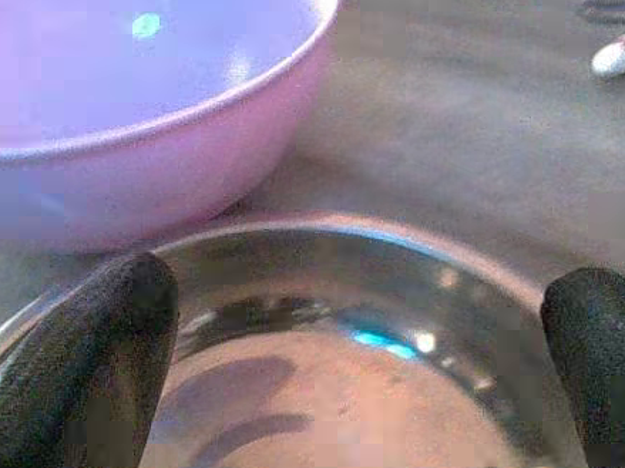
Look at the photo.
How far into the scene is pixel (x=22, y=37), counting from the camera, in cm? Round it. 19 centimeters or so.
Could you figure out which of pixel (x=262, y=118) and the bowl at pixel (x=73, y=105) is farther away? Probably the bowl at pixel (x=73, y=105).
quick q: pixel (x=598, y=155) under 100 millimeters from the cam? no
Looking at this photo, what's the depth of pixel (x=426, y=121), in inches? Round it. Estimated at 8 inches.
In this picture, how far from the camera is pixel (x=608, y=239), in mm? The camera is 169 millimeters from pixel (x=608, y=239).
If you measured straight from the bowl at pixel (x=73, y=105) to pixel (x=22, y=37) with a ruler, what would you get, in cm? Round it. The distance is about 3 centimeters.
